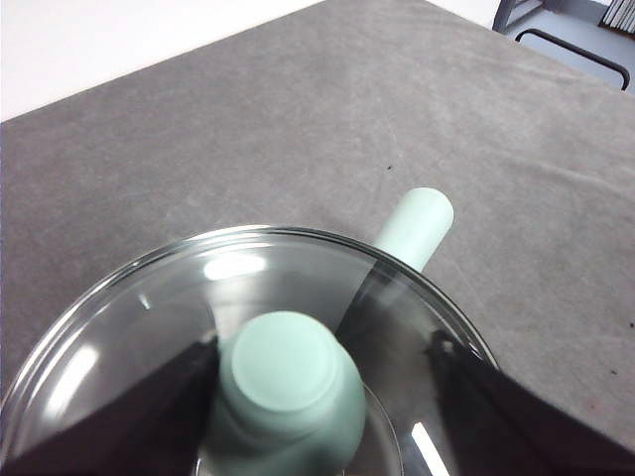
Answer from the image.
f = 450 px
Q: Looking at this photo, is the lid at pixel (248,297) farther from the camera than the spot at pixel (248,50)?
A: no
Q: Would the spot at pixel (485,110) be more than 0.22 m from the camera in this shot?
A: yes
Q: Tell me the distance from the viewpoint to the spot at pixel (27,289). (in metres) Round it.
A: around 0.31 m
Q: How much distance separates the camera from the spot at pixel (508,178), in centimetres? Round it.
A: around 46 cm
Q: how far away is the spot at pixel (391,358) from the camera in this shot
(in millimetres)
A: around 195 mm
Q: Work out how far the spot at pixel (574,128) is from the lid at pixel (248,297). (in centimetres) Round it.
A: around 49 cm
